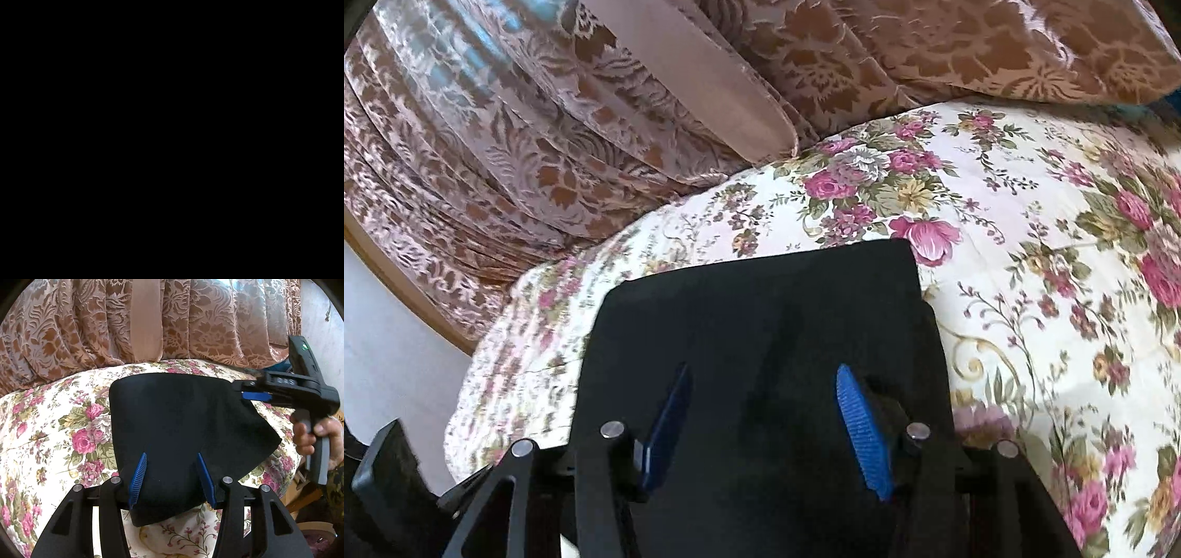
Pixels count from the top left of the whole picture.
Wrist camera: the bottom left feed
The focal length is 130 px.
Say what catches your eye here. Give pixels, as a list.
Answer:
- white wall (322, 322)
- floral bedspread (53, 429)
- black pants (178, 429)

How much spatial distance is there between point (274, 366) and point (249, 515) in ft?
2.98

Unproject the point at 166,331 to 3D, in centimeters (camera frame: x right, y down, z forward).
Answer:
(-2.3, -35.2, 42.5)

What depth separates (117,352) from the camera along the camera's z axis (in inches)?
16.87

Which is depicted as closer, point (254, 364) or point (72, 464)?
point (72, 464)

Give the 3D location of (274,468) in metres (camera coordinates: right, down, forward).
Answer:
(0.228, 0.104, 0.217)

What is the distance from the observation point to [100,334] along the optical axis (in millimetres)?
302

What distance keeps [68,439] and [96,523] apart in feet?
0.55

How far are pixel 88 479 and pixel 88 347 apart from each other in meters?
0.45

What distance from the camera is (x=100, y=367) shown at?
1.424 feet

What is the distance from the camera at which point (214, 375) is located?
0.50m

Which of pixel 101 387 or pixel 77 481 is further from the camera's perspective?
pixel 101 387

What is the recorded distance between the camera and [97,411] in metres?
0.26

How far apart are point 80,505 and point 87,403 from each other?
292mm

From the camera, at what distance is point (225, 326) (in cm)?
40.0

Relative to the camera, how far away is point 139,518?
10.1cm

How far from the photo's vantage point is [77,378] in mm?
342
